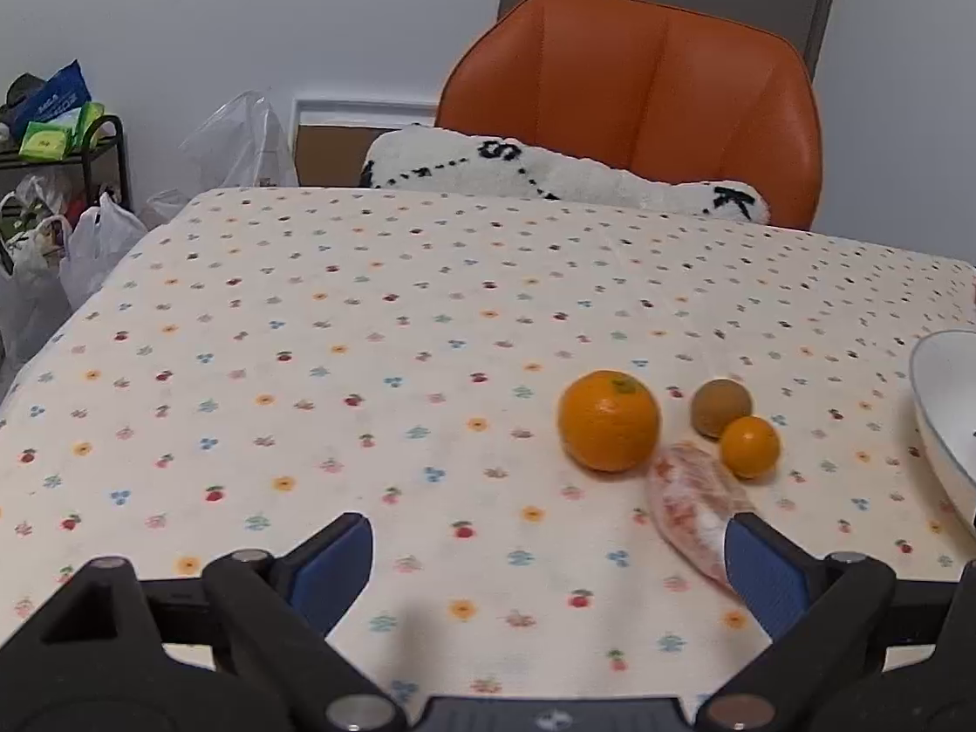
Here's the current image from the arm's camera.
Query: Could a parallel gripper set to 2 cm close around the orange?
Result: No.
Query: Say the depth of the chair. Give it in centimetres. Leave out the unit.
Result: 78.1
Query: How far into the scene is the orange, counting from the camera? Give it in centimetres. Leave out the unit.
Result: 23.5
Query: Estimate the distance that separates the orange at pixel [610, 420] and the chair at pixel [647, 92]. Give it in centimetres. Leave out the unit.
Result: 67.1
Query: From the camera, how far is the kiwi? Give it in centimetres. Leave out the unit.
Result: 26.7
